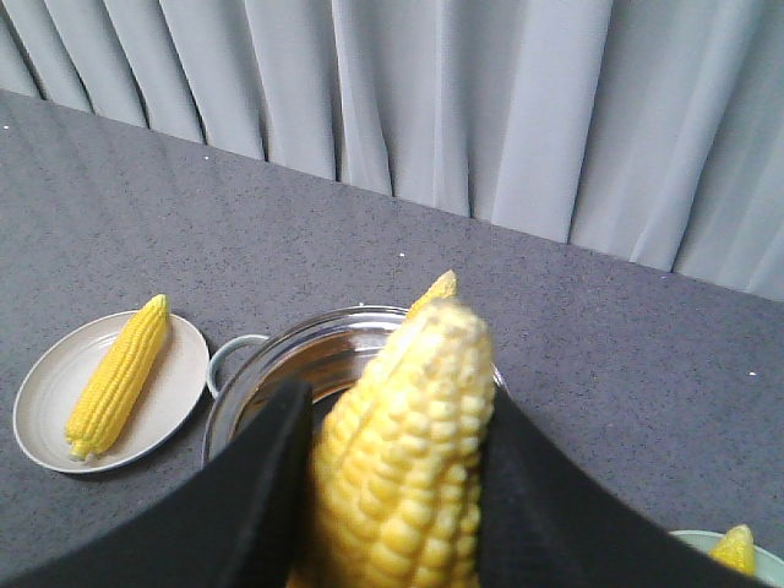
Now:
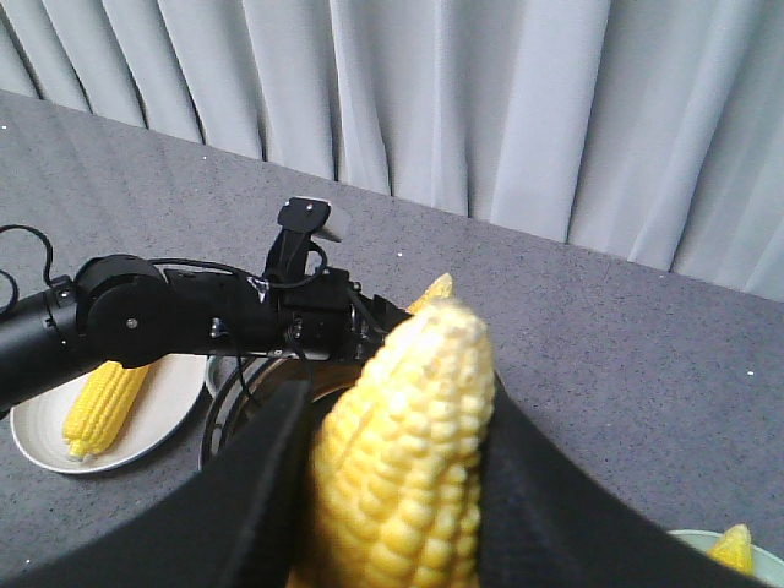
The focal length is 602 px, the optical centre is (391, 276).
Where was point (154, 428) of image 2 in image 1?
[156, 428]
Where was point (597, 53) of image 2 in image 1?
[599, 54]
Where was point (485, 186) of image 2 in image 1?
[487, 187]
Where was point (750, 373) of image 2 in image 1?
[751, 373]
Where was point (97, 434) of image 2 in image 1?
[99, 434]
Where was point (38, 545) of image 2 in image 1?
[40, 545]
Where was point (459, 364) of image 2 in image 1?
moved
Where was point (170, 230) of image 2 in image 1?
[172, 230]
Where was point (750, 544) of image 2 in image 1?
[751, 544]
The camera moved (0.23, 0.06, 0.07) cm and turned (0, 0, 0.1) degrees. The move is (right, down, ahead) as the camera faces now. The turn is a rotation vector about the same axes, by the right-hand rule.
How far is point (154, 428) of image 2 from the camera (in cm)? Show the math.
Same point in image 1: (156, 428)
Lens distortion: small
With the camera's turn undone = (156, 428) rotated by (0, 0, -0.1) degrees = (156, 428)
Shift in x = 156 - 154 = 2 px, too small to triangulate
Depth: about 61.0 cm
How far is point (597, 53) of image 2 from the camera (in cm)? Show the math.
Same point in image 1: (599, 54)
Lens distortion: small
With the camera's turn undone = (599, 54) rotated by (0, 0, -0.1) degrees = (599, 54)
Shift in x = 599 - 597 = 2 px, too small to triangulate
Depth: about 57.5 cm
